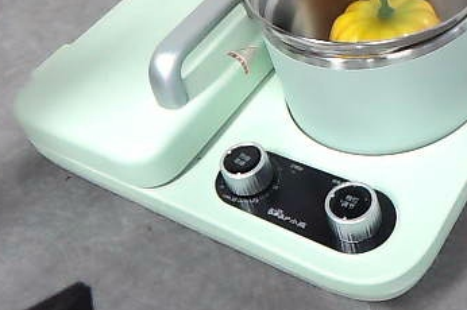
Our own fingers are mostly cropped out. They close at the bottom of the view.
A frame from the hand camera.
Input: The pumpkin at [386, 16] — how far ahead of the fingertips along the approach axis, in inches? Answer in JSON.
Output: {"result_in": 13.1}
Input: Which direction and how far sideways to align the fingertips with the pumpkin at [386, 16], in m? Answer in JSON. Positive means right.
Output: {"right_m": 0.050}
